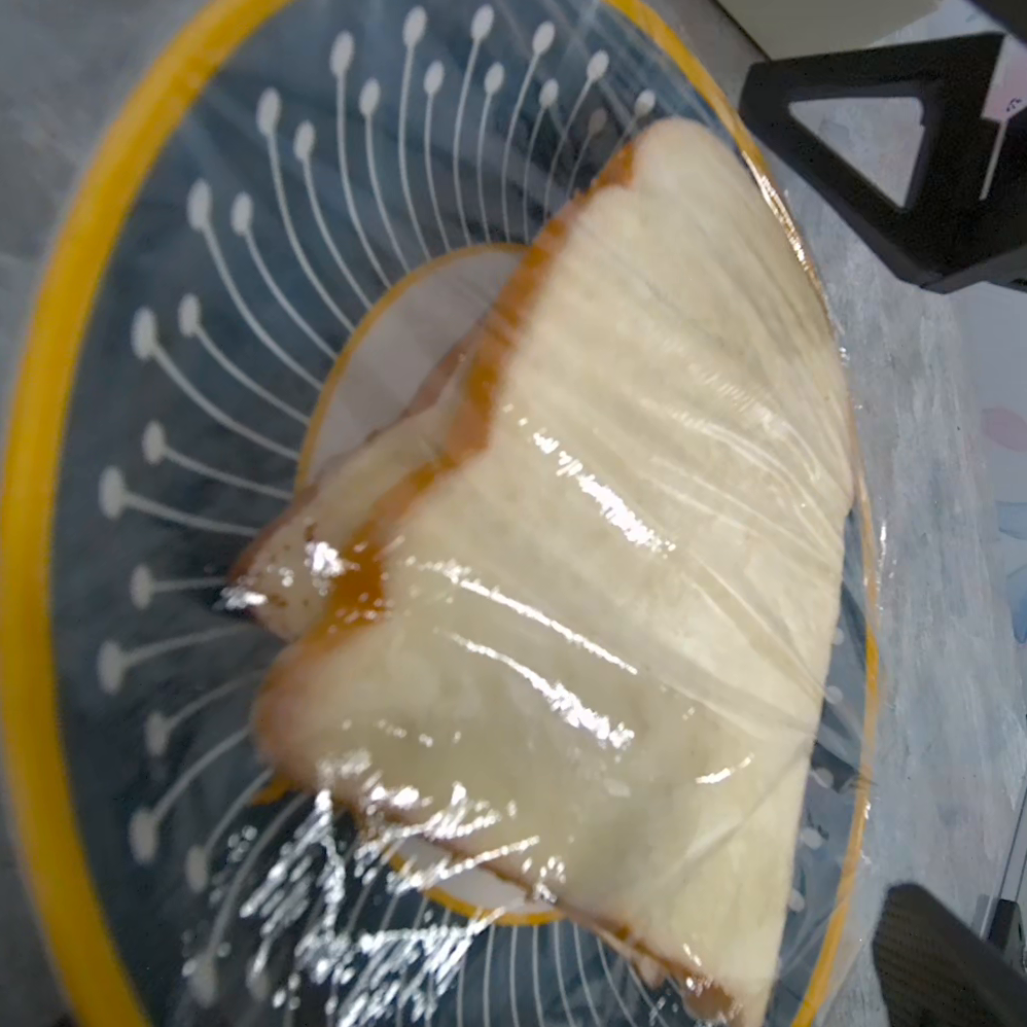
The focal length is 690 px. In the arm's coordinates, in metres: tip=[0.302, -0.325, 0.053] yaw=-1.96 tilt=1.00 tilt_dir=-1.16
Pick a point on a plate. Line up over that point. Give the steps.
Plate: at (393, 999)
Spot straight below the gripper: (537, 900)
Gap right in the picture ≈ -0.008 m
Gap up in the picture ≈ -0.016 m
Picture right, in the arm's axes = (cos(yaw), sin(yaw)) = (cos(-1.96), sin(-1.96)) = (-0.379, -0.925)
Picture up, in the arm's axes = (-sin(yaw), cos(yaw)) = (0.925, -0.379)
Move = gap right · picture right + gap up · picture up = -0.008 · (-0.379, -0.925) + (-0.016) · (0.925, -0.379) = (-0.012, 0.013) m
New position = tip + move = (0.302, -0.325) + (-0.012, 0.013) = (0.290, -0.312) m
Distance to move = √((-0.012)² + 0.013²) = 0.018 m
Lined up to begin with (within 0.02 m)? 0.018 < 0.02, so yes
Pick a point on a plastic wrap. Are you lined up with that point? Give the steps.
Plastic wrap: at (455, 617)
Spot straight below the gripper: (537, 900)
Gap right in the picture ≈ -0.016 m
Gap up in the picture ≈ 0.037 m
Picture right, in the arm's axes = (cos(yaw), sin(yaw)) = (cos(-1.96), sin(-1.96)) = (-0.379, -0.925)
Picture up, in the arm's axes = (-sin(yaw), cos(yaw)) = (0.925, -0.379)
Move = gap right · picture right + gap up · picture up = -0.016 · (-0.379, -0.925) + 0.037 · (0.925, -0.379) = (0.040, 0.001) m
New position = tip + move = (0.302, -0.325) + (0.040, 0.001) = (0.342, -0.324) m
Distance to move = √(0.040² + 0.001²) = 0.040 m
Lined up (within 0.02 m)? 0.040 ≥ 0.02, so no
